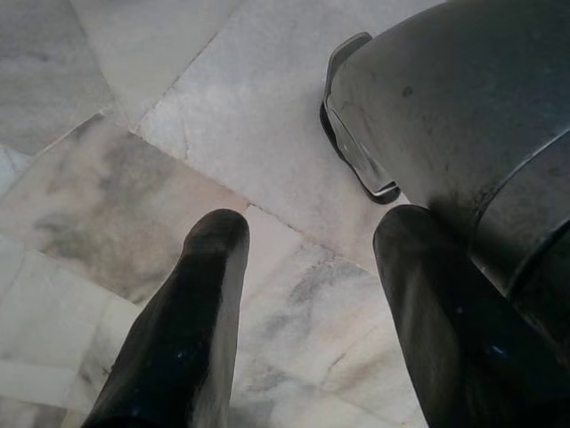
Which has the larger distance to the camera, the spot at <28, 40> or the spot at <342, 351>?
The spot at <342, 351>
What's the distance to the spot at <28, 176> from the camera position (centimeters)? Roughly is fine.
About 59 cm
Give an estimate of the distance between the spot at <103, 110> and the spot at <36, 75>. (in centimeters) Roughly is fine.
About 11 cm
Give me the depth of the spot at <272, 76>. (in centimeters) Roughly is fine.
About 52 cm
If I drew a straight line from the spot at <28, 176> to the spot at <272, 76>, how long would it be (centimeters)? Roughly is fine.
About 44 cm
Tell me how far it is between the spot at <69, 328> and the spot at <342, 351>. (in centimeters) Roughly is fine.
About 53 cm
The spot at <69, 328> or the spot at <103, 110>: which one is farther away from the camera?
The spot at <69, 328>
